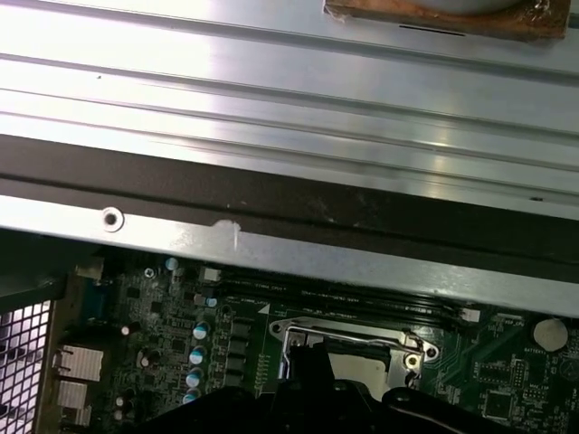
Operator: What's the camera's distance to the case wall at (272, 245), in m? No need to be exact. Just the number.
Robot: 0.07
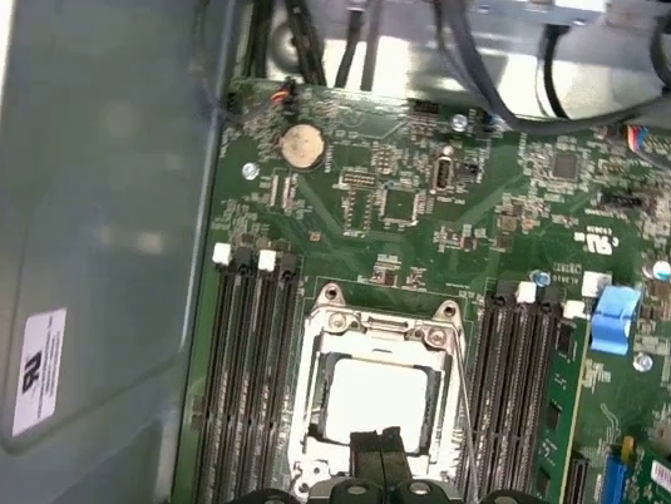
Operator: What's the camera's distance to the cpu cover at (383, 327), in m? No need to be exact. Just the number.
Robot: 0.23
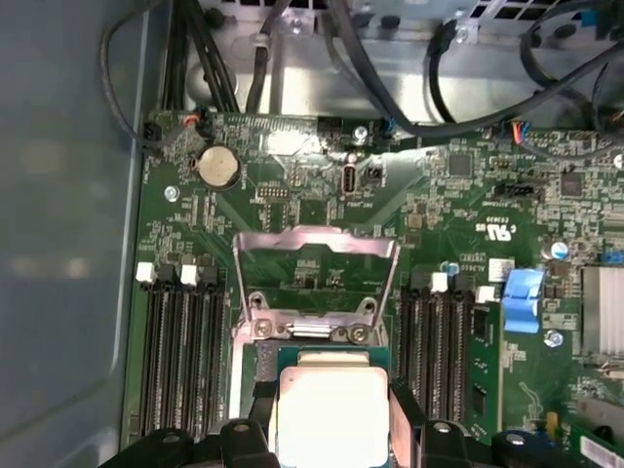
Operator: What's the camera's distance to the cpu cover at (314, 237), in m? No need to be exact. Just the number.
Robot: 0.14
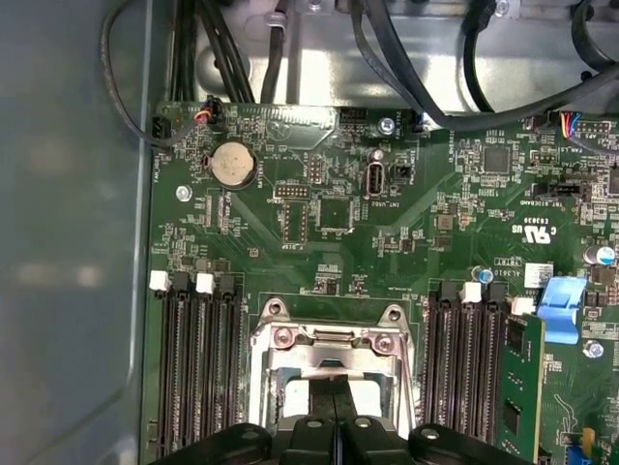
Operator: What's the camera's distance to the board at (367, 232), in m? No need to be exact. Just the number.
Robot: 0.18
